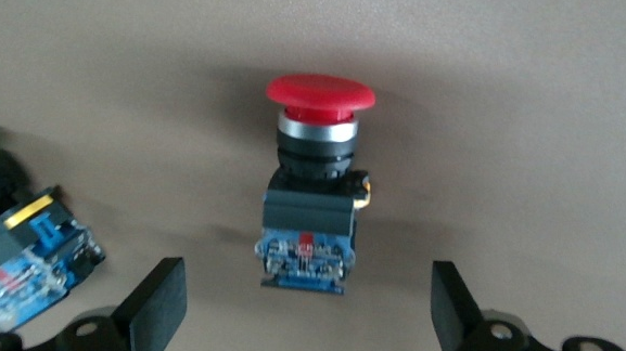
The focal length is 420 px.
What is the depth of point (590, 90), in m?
0.166
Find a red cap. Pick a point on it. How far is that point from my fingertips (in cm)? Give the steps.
Where the fingertips would meet: at (312, 271), depth ≈ 16.4 cm
Red cap: at (319, 100), depth ≈ 14.2 cm
Forward = object depth − fingertip depth = 14.2 − 16.4 = -2.2 cm
Right of the fingertips ≈ 0.4 cm
Down from the fingertips ≈ -6.6 cm
Distance = √(forward² + right² + down²) = √((-2.2)² + 0.4² + (-6.6)²) = 7.0 cm
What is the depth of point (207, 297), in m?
0.191
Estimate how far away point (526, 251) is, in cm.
18.0
